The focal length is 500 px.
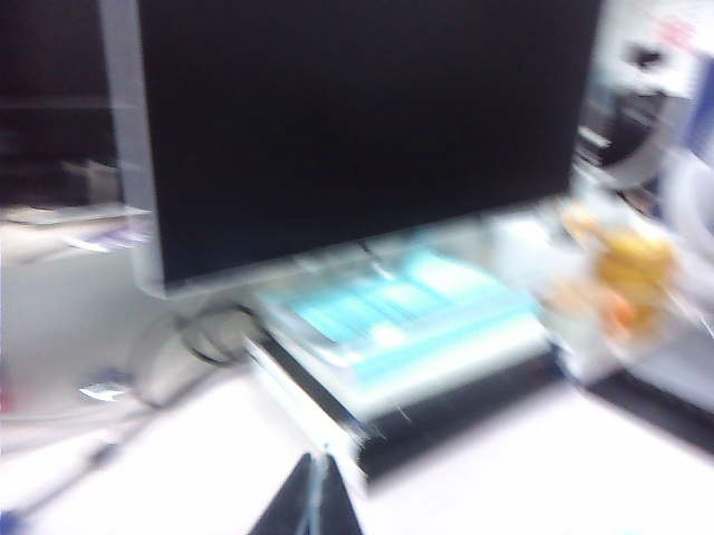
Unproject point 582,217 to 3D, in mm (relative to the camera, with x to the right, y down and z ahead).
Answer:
(284, -67, 666)

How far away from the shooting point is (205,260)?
1.242ft

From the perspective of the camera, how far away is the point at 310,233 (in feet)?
1.412

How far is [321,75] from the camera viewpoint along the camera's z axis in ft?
1.273

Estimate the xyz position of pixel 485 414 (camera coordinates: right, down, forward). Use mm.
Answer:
(117, 143, 499)

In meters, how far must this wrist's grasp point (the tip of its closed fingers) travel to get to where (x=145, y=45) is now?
0.303

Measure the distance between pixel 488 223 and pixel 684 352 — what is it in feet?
1.018

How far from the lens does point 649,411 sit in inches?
20.38

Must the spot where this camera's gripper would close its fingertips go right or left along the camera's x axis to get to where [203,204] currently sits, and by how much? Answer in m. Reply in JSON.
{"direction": "left", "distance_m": 0.108}

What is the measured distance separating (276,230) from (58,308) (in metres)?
0.237

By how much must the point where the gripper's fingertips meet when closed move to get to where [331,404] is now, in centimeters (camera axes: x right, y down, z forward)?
(-2.2, 8.3, 35.6)

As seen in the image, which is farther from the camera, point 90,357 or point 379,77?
point 90,357

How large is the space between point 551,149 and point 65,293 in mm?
542

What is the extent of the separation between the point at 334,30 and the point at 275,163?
0.109m

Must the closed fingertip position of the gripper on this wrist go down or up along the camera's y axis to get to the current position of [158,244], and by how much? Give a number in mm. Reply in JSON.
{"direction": "up", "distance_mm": 55}

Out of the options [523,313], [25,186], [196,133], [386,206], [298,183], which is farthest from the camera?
[25,186]

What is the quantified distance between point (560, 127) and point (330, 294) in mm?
334

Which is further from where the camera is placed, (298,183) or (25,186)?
(25,186)

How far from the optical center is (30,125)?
597 millimetres

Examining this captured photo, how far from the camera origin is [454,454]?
46.3 cm

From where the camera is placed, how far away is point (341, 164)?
427mm

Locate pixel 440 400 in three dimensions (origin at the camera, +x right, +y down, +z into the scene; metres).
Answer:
(0.068, 0.122, 0.470)

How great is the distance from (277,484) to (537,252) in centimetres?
45.1

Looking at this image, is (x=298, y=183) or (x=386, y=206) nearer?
(x=298, y=183)

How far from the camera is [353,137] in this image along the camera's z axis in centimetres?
42.4

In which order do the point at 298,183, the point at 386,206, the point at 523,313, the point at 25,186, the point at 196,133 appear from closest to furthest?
the point at 196,133
the point at 298,183
the point at 386,206
the point at 523,313
the point at 25,186

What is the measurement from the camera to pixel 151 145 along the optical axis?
0.330 m
